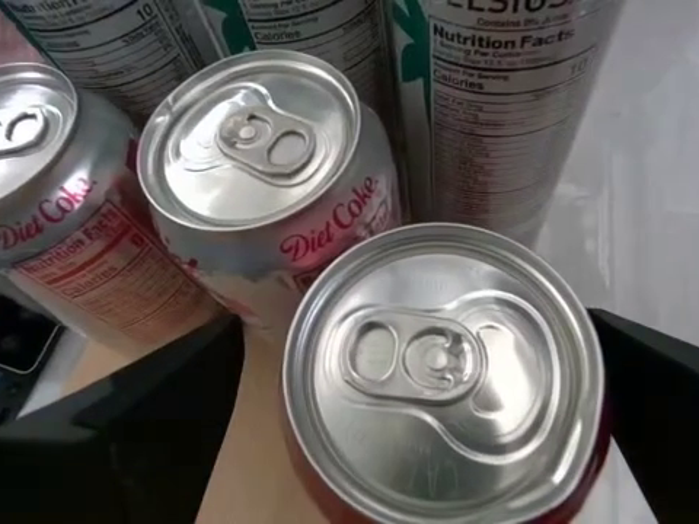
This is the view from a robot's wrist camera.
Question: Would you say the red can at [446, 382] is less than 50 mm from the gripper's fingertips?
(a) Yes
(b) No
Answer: (a) Yes

